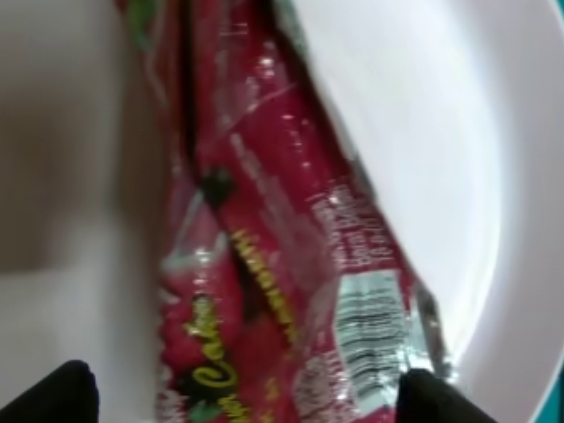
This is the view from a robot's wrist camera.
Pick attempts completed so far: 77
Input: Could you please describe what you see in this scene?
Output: A crumpled, shiny dark red wrapper with yellow and white lettering lies in or on a pale, rounded surface that looks like a plate or bowl. Two dark gripper tips show at the bottom corners, and a little teal is visible at the right edge. The picture is rather blurry.
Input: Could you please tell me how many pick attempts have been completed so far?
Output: So far, 77 pick attempts have been completed.
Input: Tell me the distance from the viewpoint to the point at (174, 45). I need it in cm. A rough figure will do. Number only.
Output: 10
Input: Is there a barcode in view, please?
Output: Yes, there is a barcode in view.
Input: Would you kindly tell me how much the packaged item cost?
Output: I can't tell from the photo.
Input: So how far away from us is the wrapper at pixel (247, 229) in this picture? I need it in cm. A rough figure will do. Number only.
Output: 10
